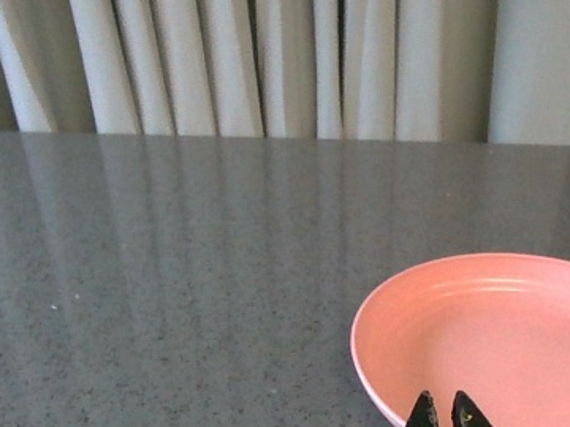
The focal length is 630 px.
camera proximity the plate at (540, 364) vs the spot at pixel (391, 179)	the plate at (540, 364)
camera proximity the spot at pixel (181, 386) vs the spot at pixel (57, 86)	the spot at pixel (181, 386)
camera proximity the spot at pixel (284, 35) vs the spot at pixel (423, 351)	the spot at pixel (423, 351)
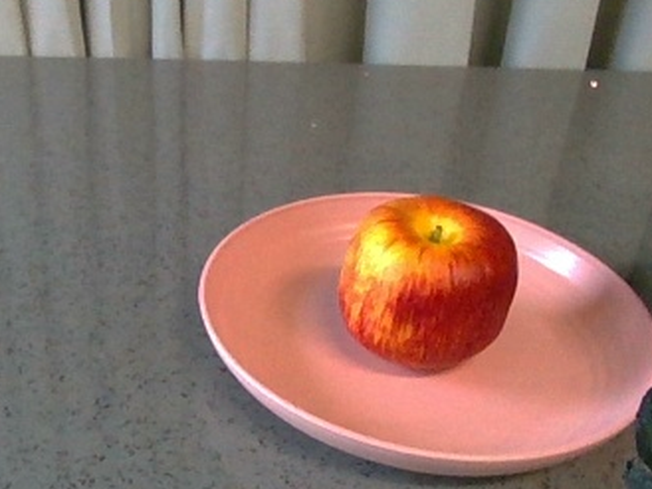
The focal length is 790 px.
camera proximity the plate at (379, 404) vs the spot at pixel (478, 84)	the plate at (379, 404)
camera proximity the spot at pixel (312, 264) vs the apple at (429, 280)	the apple at (429, 280)
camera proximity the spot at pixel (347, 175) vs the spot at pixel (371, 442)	the spot at pixel (371, 442)
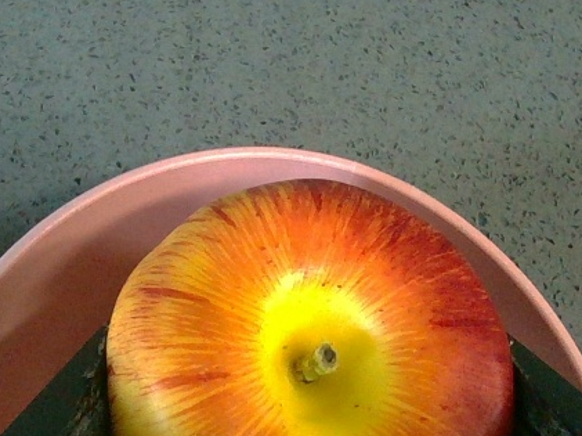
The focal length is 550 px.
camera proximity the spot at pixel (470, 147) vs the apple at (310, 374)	the apple at (310, 374)
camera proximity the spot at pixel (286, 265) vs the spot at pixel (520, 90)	the spot at pixel (286, 265)
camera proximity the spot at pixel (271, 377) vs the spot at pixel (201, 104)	the spot at pixel (271, 377)
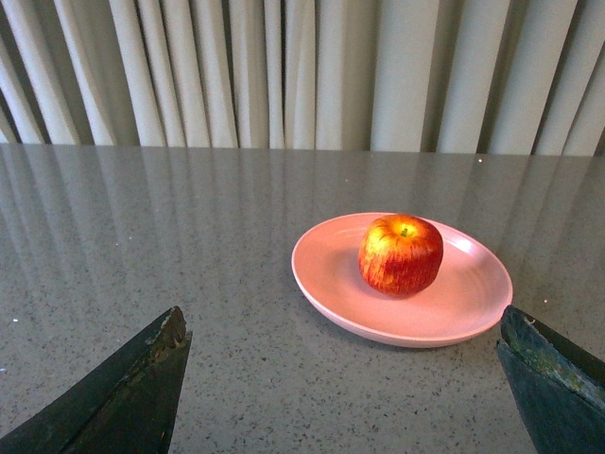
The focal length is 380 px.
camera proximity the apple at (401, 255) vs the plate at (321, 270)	the apple
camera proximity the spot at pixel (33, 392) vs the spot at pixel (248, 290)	the spot at pixel (33, 392)
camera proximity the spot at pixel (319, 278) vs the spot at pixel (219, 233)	the spot at pixel (319, 278)
